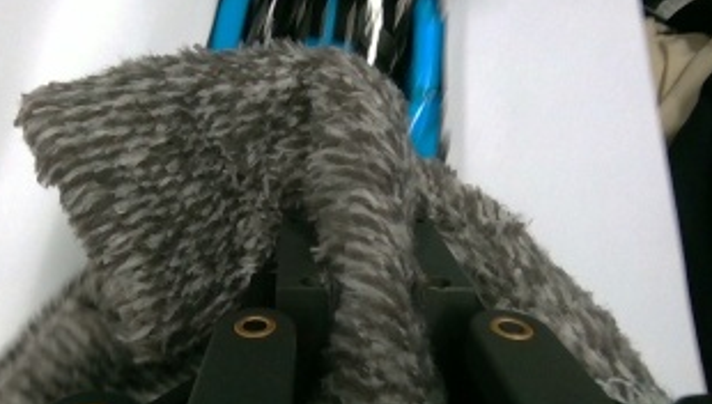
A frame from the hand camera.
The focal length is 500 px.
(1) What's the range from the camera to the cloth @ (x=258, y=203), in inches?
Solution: 3.4 in.
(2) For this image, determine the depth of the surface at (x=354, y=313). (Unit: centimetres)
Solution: 7.2 cm.
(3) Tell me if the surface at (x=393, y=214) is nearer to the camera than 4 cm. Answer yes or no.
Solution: No.
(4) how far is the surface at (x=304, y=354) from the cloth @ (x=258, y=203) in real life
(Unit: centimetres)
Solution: 2.8 cm.
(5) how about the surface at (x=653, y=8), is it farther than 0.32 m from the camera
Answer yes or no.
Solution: Yes.
